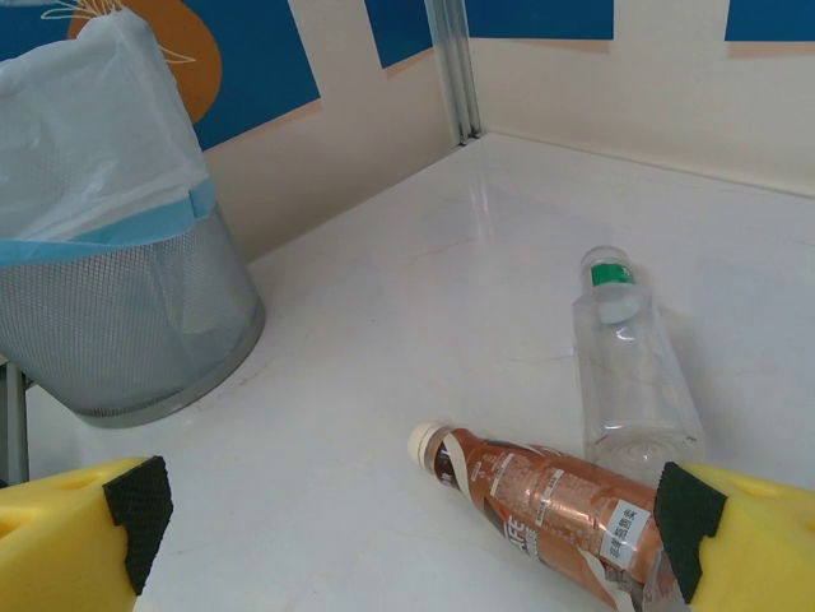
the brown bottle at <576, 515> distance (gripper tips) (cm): 17.6
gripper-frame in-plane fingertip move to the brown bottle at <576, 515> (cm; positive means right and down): (7.9, 12.3)
